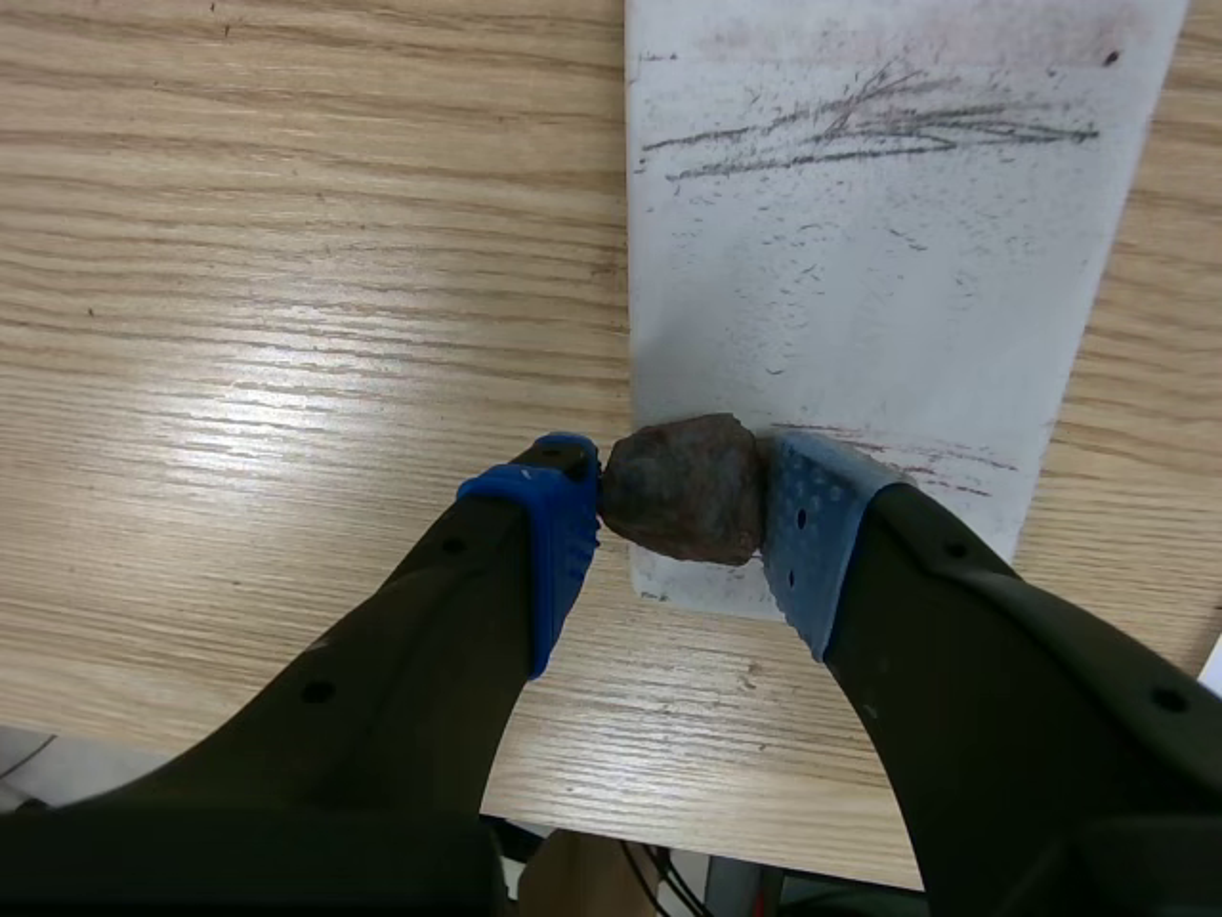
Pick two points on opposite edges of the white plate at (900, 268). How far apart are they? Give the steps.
Actual size ≈ 6.0 cm
Edge pixels: (629, 279), (1098, 279)
Size in pixels = 1098 - 629 = 469 px
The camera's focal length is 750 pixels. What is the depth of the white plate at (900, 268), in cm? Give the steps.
Distance = focal length * actual size / size in pixels = 750 * 6.0 / 469 = 9.6 cm
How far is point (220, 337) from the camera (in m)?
0.139
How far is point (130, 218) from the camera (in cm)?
13.0
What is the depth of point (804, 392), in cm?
10.9
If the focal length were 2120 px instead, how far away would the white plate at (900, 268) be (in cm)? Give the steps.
Distance = focal length * actual size / size in pixels = 2120 * 6.0 / 469 = 27.1 cm
